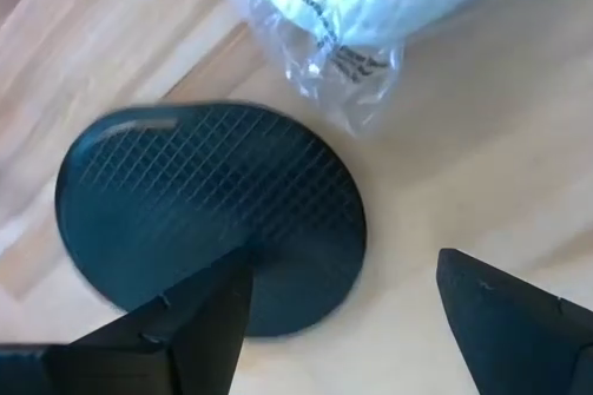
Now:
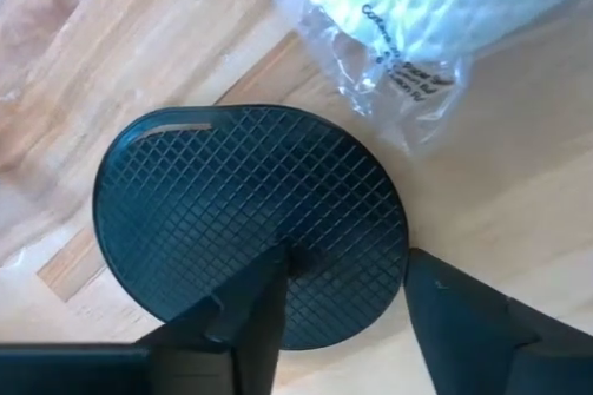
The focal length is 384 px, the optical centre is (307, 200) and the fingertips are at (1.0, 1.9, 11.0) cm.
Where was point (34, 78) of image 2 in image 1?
out of view
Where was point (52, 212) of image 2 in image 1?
[2, 206]
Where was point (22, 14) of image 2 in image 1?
out of view
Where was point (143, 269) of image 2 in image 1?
[106, 264]
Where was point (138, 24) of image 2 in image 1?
[91, 11]
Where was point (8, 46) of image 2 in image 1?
out of view
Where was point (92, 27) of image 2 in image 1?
[43, 14]
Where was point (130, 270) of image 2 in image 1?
[92, 265]
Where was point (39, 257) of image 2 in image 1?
out of view
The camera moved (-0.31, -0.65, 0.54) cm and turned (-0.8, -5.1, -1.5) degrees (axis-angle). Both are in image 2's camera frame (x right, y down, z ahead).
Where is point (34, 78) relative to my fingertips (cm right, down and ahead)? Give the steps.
In image 1: out of view, so can't triangulate
Depth ≈ 10.5 cm
Right of the camera = (x − centre x) × depth ÷ focal length = (34 − 307) × 10.5 ÷ 384 = -7.5 cm
Down from the camera = (y − centre y) × depth ÷ focal length = (78 − 200) × 10.5 ÷ 384 = -3.3 cm
From the fingertips = (right, down, depth) − fingertips = (-7.5, -3.3, 10.5) − (1.0, 1.9, 11.0) = (-8.5, -5.2, -0.5) cm
If I closed now, would that point be between the fingertips? no
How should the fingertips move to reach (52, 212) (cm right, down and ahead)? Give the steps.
In image 1: (2, 206)
Lens distortion: small
Corrected for the turn = (2, 206) rotated by (0.8, 5.1, 1.5) degrees = (54, 193)
Parallax in y = 193 − 212 = -19 px
Pixels from centre = 193 − 200 = -7 px
Depth = (focal length × move down − pixels from centre × move ahead) ÷ parallax = (384 × (-0.65) − (-7) × 0.54) ÷ (-19) = (-249.6 − (-3.78)) ÷ (-19) = -245.82 ÷ (-19) = 12.9 cm
Right of the camera = (x − centre x) × depth ÷ focal length = (52 − 307) × 12.9 ÷ 384 = -8.6 cm
Down from the camera = (y − centre y) × depth ÷ focal length = (212 − 200) × 12.9 ÷ 384 = 0.4 cm
From the fingertips = (right, down, depth) − fingertips = (-8.6, 0.4, 12.9) − (1.0, 1.9, 11.0) = (-9.6, -1.5, 1.9) cm
If I closed now, would that point be between the fingertips? no
